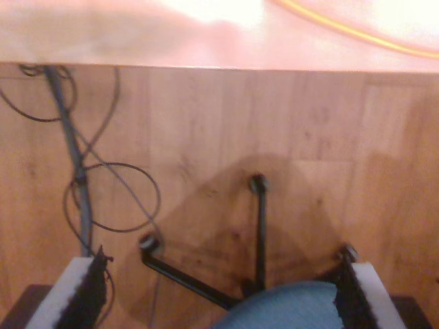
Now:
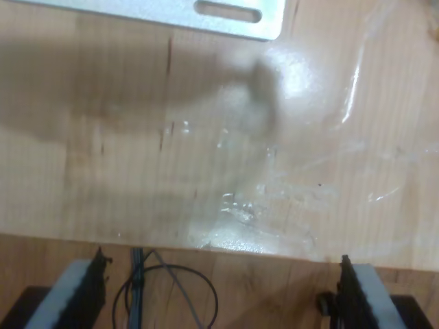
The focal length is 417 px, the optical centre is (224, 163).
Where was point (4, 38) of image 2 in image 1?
out of view
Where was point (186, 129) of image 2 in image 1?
out of view
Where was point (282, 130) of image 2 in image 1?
out of view
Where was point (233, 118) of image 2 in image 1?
out of view
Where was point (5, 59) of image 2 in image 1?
out of view
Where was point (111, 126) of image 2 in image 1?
out of view
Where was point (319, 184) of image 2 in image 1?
out of view
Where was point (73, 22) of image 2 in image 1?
out of view
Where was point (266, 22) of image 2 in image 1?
out of view
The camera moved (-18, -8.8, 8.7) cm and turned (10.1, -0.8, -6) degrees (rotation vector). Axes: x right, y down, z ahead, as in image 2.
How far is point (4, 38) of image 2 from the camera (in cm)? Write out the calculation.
Match in image 1: out of view, so can't triangulate
Depth: about 18.6 cm
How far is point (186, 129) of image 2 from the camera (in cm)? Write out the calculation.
Match in image 1: out of view, so can't triangulate
Depth: about 20.5 cm
